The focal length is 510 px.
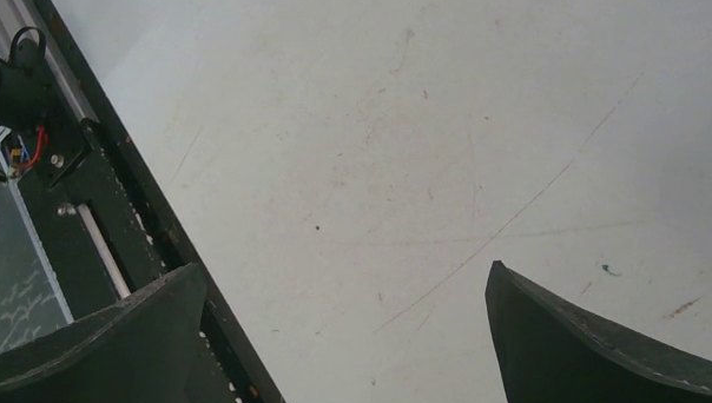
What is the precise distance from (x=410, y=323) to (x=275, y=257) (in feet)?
0.426

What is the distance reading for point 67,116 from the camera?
21.76 inches

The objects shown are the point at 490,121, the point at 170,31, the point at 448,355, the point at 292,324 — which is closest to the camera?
the point at 448,355

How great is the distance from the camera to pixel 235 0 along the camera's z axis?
506mm

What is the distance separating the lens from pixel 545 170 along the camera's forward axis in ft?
1.194

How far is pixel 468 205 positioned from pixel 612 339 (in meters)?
0.291

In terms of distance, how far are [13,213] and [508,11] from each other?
1.819ft

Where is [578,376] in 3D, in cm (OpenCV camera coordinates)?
(4.0, 3.1, 9.0)

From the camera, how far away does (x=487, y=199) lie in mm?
375

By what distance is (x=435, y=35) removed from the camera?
41.7 cm

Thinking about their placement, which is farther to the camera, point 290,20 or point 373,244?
point 290,20

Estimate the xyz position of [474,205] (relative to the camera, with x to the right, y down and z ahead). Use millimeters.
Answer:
(87, 3, 377)

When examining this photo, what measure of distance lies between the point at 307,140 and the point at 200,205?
0.394 ft

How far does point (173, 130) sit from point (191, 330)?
40.5 centimetres

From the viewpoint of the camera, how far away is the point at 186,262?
0.473 metres

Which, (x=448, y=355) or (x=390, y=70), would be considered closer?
(x=448, y=355)

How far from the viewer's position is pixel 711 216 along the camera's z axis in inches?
12.61

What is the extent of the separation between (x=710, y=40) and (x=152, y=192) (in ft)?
1.575

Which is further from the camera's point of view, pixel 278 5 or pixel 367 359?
pixel 278 5

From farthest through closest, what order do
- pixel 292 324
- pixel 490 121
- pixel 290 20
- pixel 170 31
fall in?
pixel 170 31
pixel 290 20
pixel 292 324
pixel 490 121

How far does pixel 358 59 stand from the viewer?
0.440m

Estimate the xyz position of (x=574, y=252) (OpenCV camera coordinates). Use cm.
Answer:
(14.8, 3.5, 34.5)

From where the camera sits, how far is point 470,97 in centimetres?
39.5
